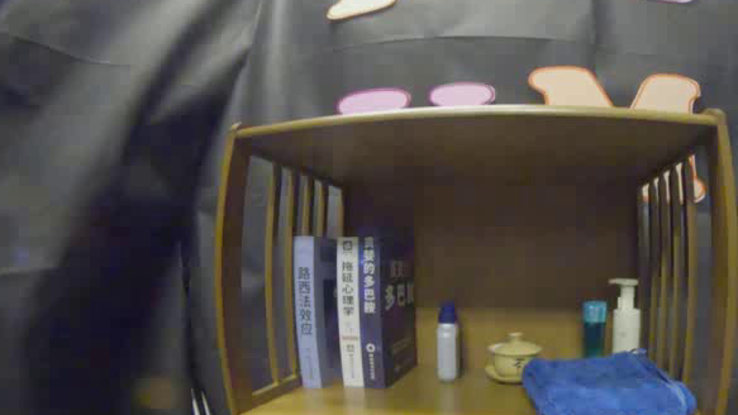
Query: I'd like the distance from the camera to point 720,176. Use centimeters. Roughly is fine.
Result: roughly 29 cm
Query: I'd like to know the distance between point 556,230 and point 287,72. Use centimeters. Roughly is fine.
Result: roughly 71 cm
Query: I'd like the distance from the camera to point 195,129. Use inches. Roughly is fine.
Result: roughly 32 in
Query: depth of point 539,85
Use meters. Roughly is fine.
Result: roughly 0.73 m
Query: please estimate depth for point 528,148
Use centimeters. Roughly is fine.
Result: roughly 48 cm
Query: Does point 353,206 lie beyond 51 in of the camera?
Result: nope
